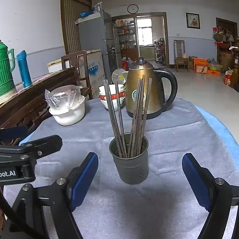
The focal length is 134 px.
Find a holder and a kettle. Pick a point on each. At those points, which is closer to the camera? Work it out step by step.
Holder: at (130, 165), depth: about 25.0 cm
Kettle: at (155, 91), depth: about 49.3 cm
Comparison: 25.0 < 49.3
Closer to the camera: holder
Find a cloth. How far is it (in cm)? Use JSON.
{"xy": [180, 136], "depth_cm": 42.4}
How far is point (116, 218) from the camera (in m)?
0.216
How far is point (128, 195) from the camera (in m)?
0.266
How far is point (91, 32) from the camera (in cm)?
234.1
